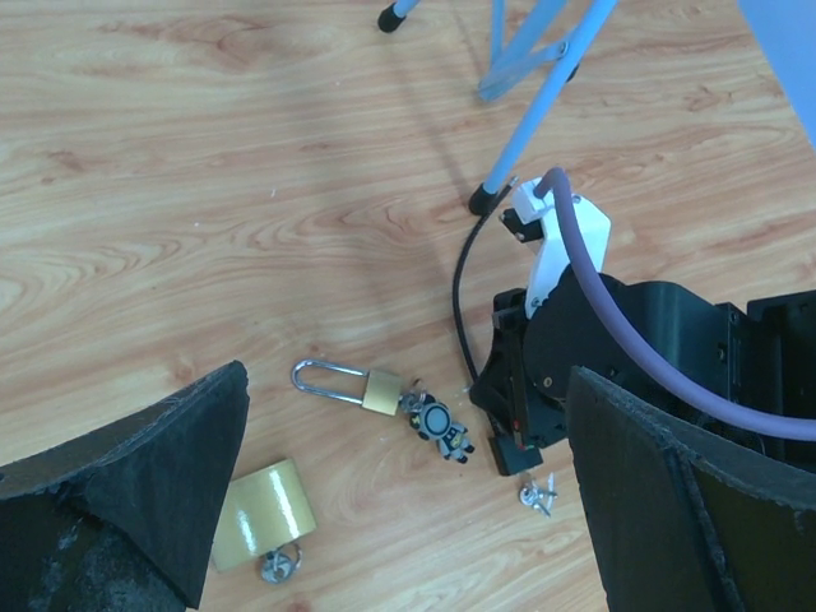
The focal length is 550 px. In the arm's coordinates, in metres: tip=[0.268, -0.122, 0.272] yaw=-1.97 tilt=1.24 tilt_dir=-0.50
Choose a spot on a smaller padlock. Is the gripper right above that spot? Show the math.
Smaller padlock: at (379, 400)
Spot straight below the gripper: (293, 454)
Gap right in the image ≈ 0.057 m
Gap up in the image ≈ 0.039 m
Image right, in the arm's axes = (cos(yaw), sin(yaw)) = (cos(-1.97), sin(-1.97)) = (-0.389, -0.921)
Image up, in the arm's axes = (-sin(yaw), cos(yaw)) = (0.921, -0.389)
Move = gap right × image right + gap up × image up = 0.057 × (-0.389, -0.921) + 0.039 × (0.921, -0.389) = (0.014, -0.068) m
Goal = tip + move = (0.268, -0.122) + (0.014, -0.068) = (0.282, -0.190) m
Length of the move = √(0.014² + (-0.068)²) = 0.069 m
Lined up (within 0.02 m)? 0.069 ≥ 0.02, so no
